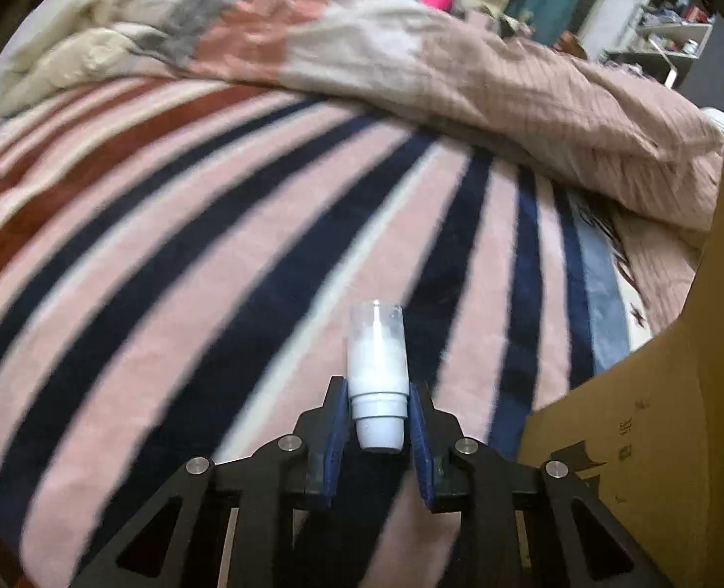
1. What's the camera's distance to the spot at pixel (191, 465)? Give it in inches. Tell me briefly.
About 2.4 inches from the camera.
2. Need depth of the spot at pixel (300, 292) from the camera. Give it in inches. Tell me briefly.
Roughly 6.0 inches.
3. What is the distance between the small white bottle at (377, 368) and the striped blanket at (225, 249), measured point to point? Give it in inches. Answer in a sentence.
The distance is about 4.2 inches.
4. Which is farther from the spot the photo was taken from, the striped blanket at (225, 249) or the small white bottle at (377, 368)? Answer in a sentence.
The farther one is the striped blanket.
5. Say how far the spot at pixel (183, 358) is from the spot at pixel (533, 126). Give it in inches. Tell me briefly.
Approximately 15.1 inches.
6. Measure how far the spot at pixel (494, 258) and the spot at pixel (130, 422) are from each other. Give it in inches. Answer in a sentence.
They're about 9.7 inches apart.
